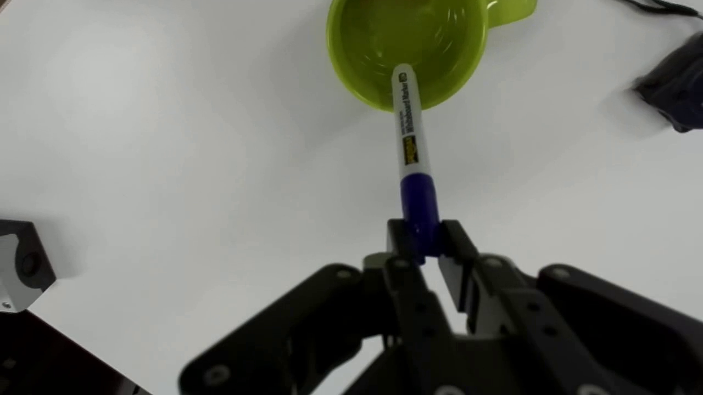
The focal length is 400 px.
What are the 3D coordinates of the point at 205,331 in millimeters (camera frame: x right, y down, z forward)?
(-179, 160, 487)

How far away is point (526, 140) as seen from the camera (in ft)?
1.124

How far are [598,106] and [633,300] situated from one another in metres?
0.270

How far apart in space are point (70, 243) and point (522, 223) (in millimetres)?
465

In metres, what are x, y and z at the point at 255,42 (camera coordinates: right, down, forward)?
(-0.077, -0.123, 0.314)

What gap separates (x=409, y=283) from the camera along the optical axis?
4.55 inches

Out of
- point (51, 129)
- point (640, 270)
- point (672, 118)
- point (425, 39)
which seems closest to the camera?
point (425, 39)

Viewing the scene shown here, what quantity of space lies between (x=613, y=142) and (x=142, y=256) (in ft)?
1.533

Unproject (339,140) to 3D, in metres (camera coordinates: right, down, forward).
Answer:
(-0.013, -0.052, 0.352)

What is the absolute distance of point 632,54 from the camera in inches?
11.95

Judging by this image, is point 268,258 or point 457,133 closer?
point 457,133

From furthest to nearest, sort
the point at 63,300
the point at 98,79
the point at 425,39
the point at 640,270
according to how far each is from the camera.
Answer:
the point at 63,300, the point at 640,270, the point at 98,79, the point at 425,39

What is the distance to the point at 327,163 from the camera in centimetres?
36.4

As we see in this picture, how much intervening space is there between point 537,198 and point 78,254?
474mm

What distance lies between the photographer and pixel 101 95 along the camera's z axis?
34.2 centimetres

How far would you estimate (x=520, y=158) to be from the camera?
0.352 m

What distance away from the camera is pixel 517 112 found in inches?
13.02

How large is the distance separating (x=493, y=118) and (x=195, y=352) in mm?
445

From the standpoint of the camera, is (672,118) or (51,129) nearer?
(672,118)

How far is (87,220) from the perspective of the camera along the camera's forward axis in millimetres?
411

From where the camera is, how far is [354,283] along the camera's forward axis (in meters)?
0.116

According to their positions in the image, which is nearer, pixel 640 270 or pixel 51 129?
pixel 51 129

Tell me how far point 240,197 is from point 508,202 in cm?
25.3
